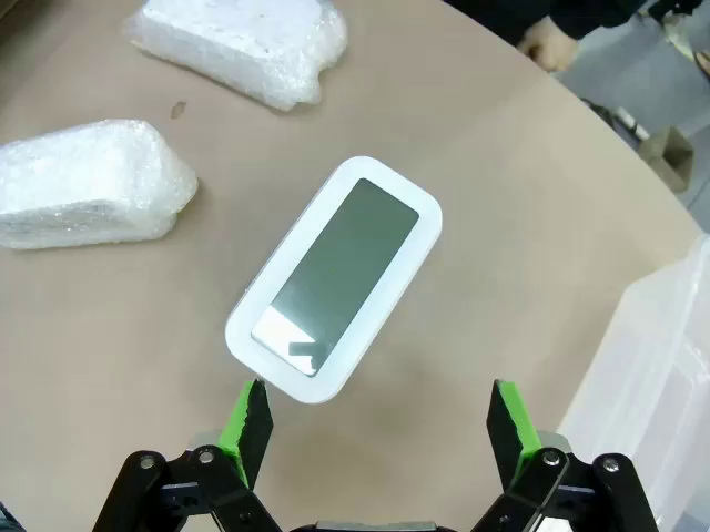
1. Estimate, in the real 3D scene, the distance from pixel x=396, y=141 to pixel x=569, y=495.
roughly 24.9 cm
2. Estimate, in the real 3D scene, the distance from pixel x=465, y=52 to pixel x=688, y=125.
roughly 205.2 cm
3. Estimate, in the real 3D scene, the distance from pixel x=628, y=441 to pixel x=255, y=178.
roughly 27.5 cm
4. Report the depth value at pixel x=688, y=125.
roughly 143.4 cm
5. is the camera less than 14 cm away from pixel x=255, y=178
no
